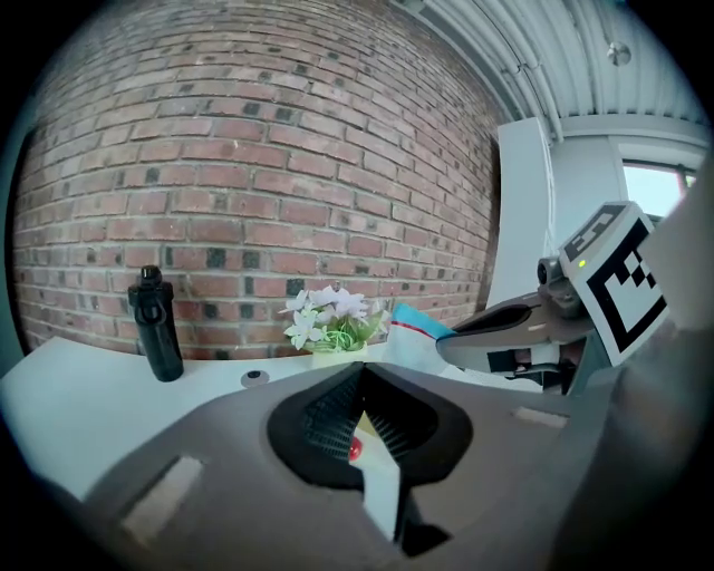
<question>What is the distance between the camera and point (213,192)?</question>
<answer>Looking through the camera, point (213,192) is about 10.0 in away.</answer>
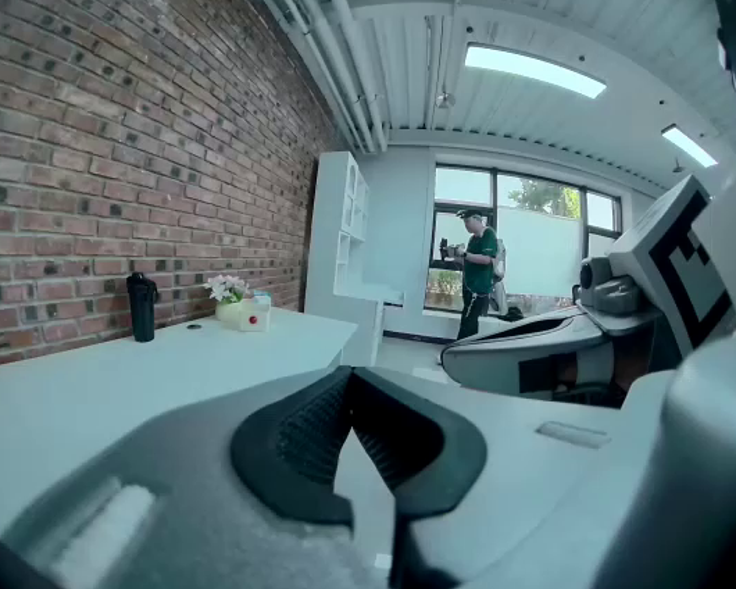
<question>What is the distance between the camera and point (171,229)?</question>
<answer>Looking through the camera, point (171,229) is about 21.4 in away.</answer>
